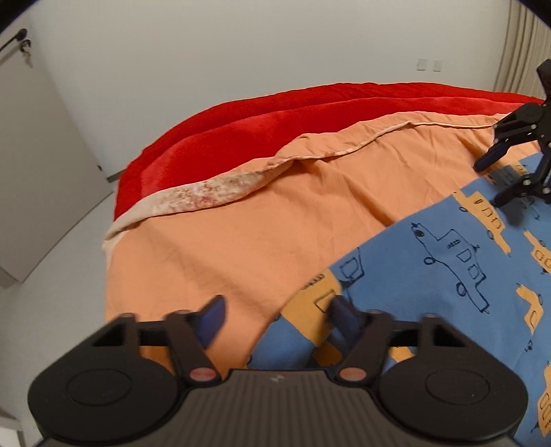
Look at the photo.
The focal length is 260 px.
Tell me which of point (409, 87) and point (186, 185) sits nearer to the lens. Point (186, 185)
In this photo, does point (288, 226) lie less than 16 centimeters from the point the shot was taken from? No
Estimate how far point (409, 87) lies from point (343, 22) in the physical scene. Approximately 96.8 centimeters
Tell me: point (343, 22) or point (425, 231), which is nearer the camera? Point (425, 231)
Looking at this photo, what's the depth of point (194, 155)? Approximately 28.6 centimeters
Find the real distance, not the image one, between point (194, 155) and point (186, 185). Approximately 6.1 centimeters
How far is point (288, 226) to point (323, 125)? Approximately 16.3 centimeters
